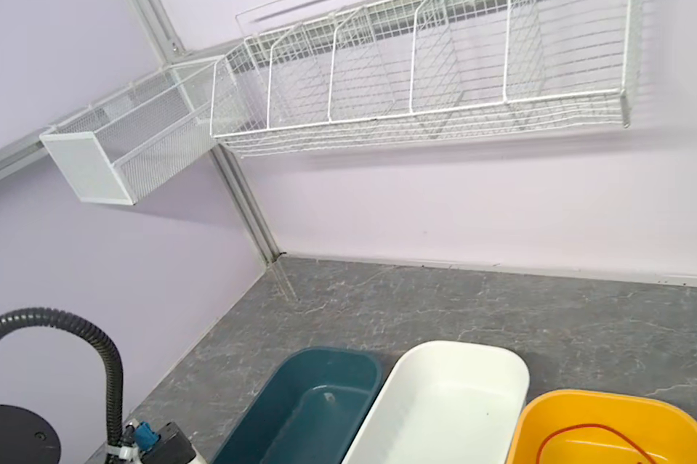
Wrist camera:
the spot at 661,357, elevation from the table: 0.000m
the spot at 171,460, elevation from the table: 0.229m
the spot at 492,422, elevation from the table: 0.000m
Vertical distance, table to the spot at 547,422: 0.043m
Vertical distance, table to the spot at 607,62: 0.269m
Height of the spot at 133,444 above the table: 0.253m
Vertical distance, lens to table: 0.474m
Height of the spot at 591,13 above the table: 0.321m
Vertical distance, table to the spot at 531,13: 0.334m
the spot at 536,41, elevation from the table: 0.305m
